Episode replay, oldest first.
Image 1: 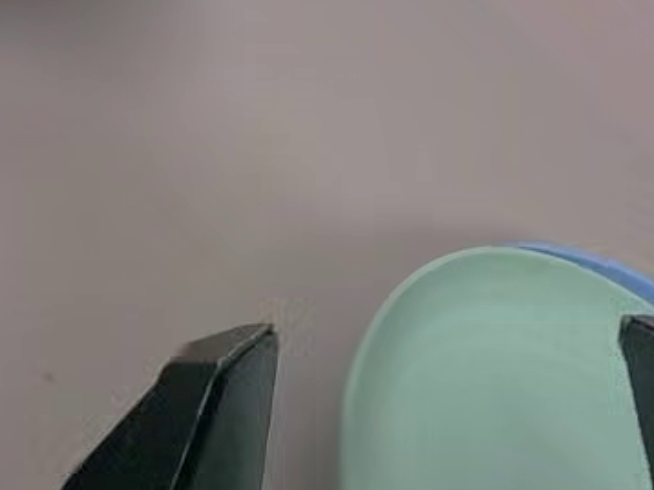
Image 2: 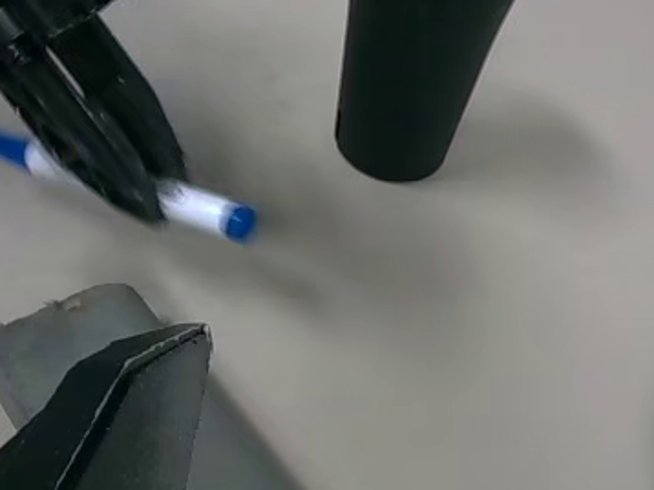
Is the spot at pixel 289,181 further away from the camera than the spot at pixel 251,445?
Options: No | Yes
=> Yes
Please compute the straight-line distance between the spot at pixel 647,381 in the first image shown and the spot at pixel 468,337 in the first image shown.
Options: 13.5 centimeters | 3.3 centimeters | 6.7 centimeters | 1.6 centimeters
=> 13.5 centimeters
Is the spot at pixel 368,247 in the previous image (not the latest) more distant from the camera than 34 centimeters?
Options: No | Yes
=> No
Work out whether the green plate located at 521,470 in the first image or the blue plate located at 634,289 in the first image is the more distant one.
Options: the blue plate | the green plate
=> the blue plate
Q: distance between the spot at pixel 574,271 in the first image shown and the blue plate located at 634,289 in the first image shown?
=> 2.4 centimeters
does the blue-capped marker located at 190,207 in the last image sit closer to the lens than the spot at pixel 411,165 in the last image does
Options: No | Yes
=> Yes
